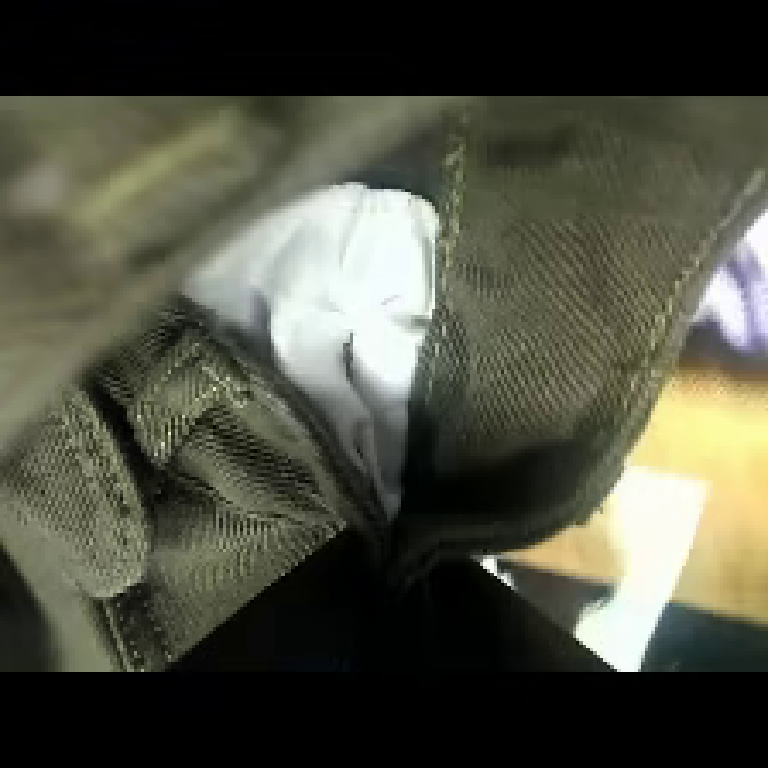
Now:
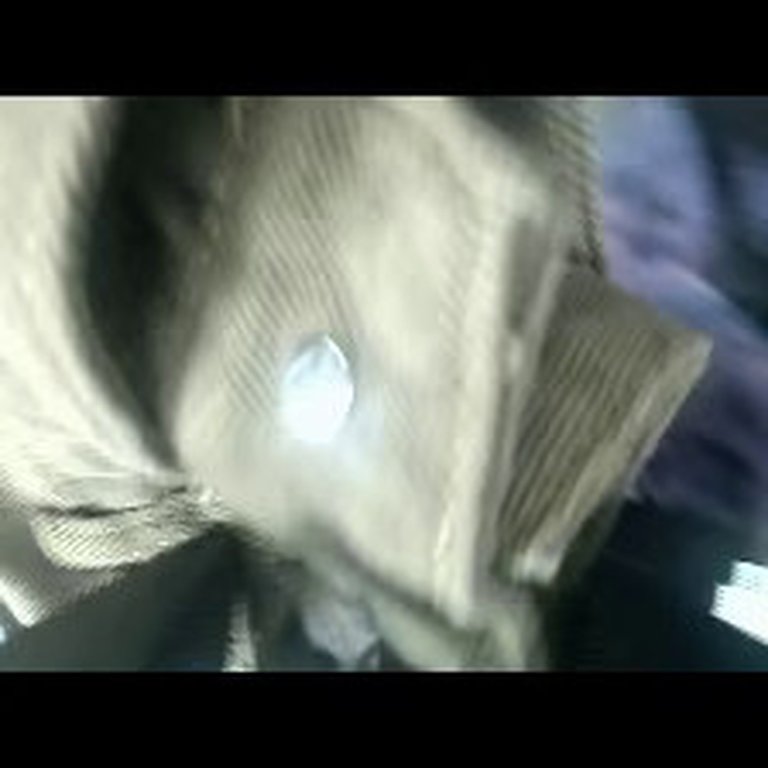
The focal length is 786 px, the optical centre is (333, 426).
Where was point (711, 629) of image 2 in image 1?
on the gripper
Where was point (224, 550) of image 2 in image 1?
on the gripper
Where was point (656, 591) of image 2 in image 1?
on the gripper
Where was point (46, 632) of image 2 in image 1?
on the gripper
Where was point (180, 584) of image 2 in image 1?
on the gripper
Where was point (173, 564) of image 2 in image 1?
on the gripper
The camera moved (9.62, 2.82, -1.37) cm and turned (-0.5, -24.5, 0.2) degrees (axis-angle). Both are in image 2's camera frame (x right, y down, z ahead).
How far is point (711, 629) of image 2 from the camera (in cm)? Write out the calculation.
Same point in image 1: it moves with the camera, so can't triangulate
Depth by eye ≈ 11.1 cm
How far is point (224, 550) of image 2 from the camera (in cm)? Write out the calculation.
Same point in image 1: it moves with the camera, so can't triangulate
Depth by eye ≈ 14.9 cm
